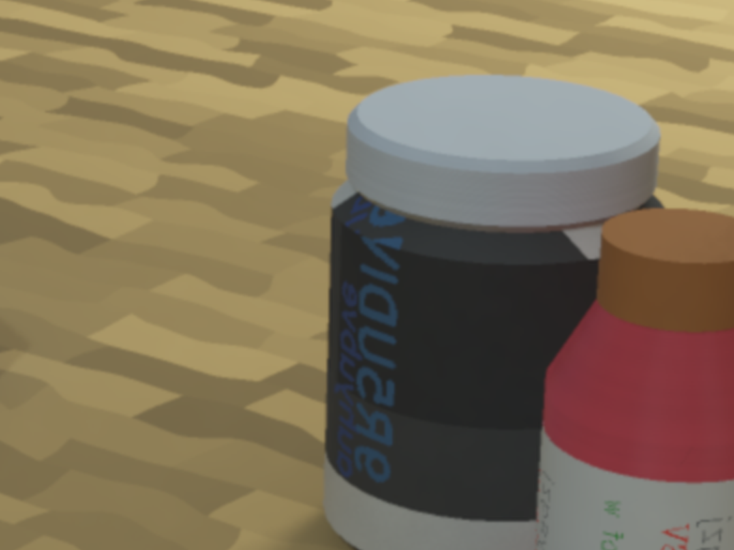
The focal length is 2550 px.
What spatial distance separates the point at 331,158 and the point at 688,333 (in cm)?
36.8

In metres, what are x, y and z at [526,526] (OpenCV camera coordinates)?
(0.033, 0.052, 0.527)

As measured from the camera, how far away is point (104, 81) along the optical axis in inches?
35.13

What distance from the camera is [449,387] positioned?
20.36 inches

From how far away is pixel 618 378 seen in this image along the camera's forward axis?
0.461 meters

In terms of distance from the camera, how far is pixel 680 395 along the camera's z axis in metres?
0.457

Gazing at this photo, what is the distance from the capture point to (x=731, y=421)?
0.457 m

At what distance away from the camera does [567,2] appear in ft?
3.323

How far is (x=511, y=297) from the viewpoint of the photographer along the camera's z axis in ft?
1.669

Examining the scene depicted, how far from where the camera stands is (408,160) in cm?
50.9

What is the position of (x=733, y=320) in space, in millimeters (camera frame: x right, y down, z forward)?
(65, 8, 460)

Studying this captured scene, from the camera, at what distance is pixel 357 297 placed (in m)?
0.525

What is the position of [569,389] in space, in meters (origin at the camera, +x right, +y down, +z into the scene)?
(0.037, 0.021, 0.467)
